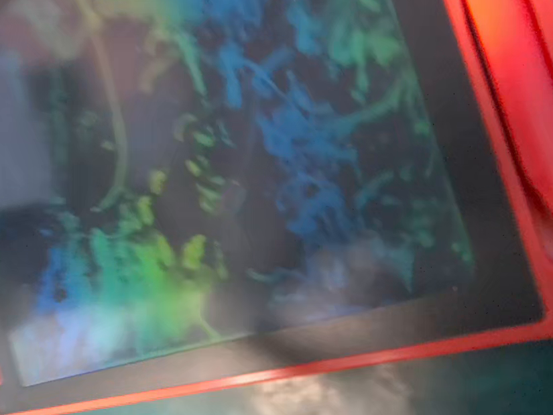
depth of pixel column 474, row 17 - 10 centimeters
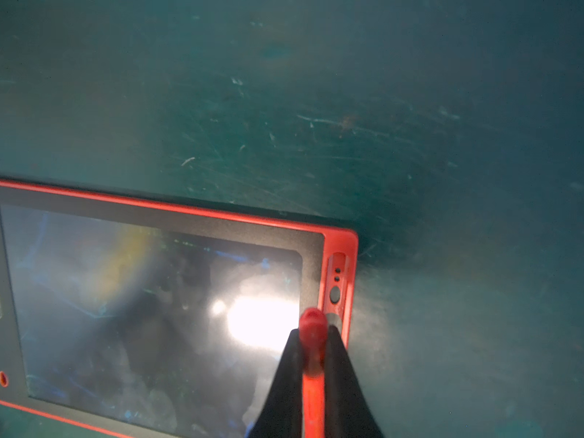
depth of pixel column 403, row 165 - 10 centimeters
